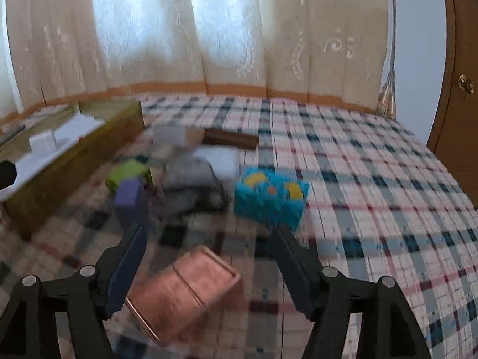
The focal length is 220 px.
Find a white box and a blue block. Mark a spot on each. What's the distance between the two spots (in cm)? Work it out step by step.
White box: at (169, 135), depth ≈ 24.6 cm
Blue block: at (271, 196), depth ≈ 17.9 cm
Difference in the image plane ≈ 11.5 cm
Depth difference = 24.6 - 17.9 = 6.7 cm
Straight-line distance = √(difference in the image plane² + depth difference²) = √(11.5² + 6.7²) = 13.3 cm
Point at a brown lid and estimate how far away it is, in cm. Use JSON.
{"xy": [230, 137], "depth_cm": 30.3}
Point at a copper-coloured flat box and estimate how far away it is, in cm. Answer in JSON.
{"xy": [185, 291], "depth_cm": 12.6}
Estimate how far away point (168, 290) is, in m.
0.126
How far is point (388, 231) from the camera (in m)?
0.164
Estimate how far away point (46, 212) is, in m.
0.197
